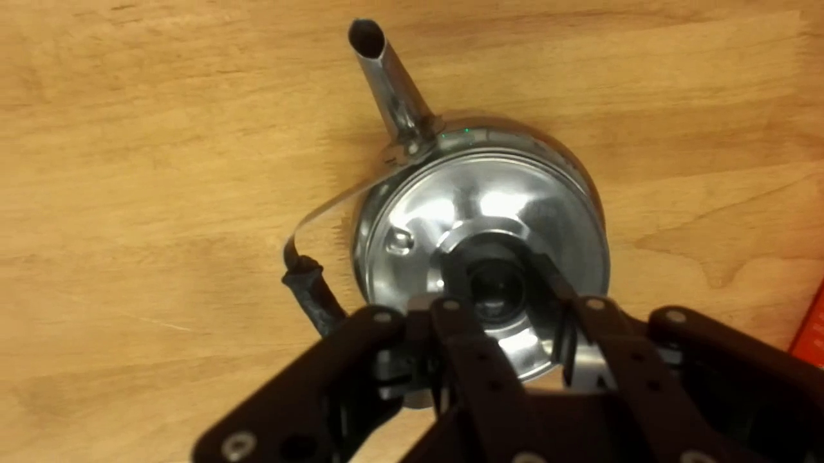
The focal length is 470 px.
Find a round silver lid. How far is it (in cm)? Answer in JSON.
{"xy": [485, 191], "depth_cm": 16.8}
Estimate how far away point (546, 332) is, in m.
0.143
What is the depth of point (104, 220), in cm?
25.6
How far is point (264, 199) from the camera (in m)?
0.254
